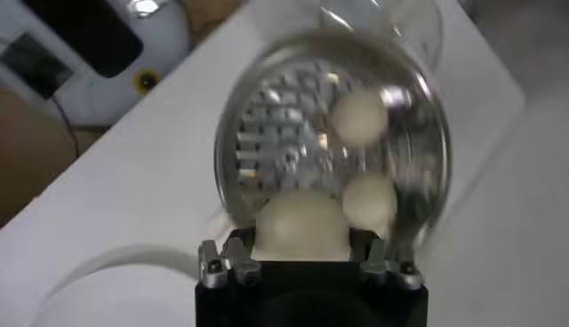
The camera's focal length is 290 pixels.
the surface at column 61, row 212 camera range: 43.4 centimetres
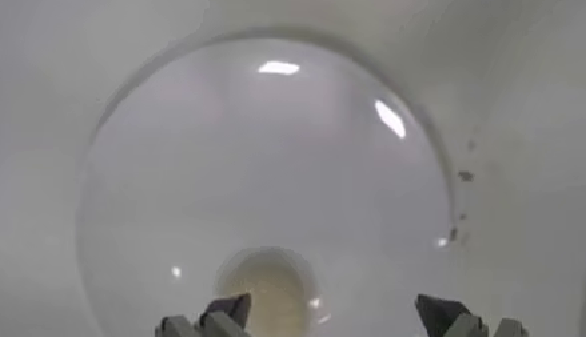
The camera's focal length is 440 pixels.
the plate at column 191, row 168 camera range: 36.3 centimetres
